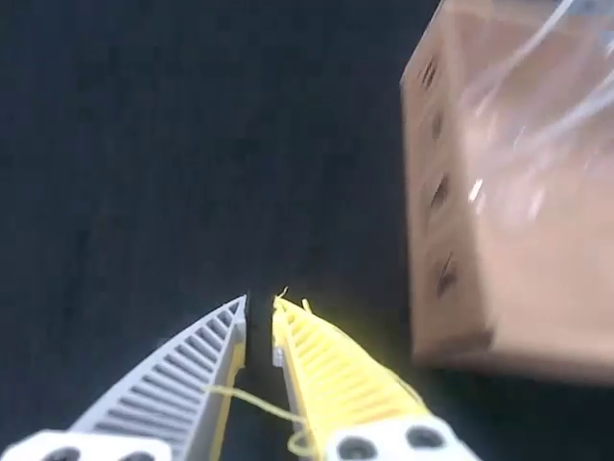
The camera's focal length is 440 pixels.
Looking at the point at (145, 337) and the point at (267, 134), what sits nearer the lens is the point at (145, 337).
Measured point to point, the point at (366, 313) and the point at (27, 360) are 11.9 centimeters apart.
In the real scene, the point at (211, 127) and the point at (232, 118) are separated by 1.0 centimeters, point to point.
How much farther the point at (211, 127) is than the point at (27, 360) from the camera: 4.3 centimeters.
From the lens, the point at (232, 118) is about 19.1 centimeters away.
